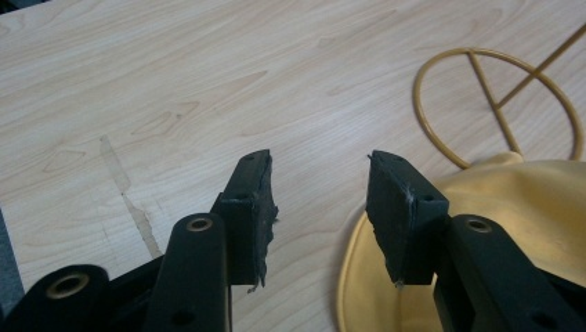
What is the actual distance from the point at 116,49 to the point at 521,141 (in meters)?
0.39

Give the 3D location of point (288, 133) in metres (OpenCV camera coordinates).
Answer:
(-0.004, -0.028, 0.260)

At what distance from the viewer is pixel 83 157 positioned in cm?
23.8

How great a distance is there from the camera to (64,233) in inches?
8.38

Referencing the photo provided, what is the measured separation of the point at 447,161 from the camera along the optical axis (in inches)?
10.15

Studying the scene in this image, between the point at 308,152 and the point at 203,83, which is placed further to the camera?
the point at 203,83

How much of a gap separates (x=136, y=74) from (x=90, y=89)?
0.04 m

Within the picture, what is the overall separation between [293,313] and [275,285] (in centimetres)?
2.1

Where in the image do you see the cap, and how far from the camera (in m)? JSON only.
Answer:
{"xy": [525, 208], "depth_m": 0.157}

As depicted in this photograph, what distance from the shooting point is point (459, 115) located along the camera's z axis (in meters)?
0.28

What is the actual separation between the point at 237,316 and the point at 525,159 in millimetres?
274

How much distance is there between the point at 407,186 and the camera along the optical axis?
0.08 m

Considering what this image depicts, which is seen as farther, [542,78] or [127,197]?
[542,78]

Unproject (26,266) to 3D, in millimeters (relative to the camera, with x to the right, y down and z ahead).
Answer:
(-180, 68, 202)

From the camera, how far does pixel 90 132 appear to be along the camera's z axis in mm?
248

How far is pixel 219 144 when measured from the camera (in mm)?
251

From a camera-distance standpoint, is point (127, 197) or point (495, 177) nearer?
point (495, 177)

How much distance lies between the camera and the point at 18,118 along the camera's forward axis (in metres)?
0.25
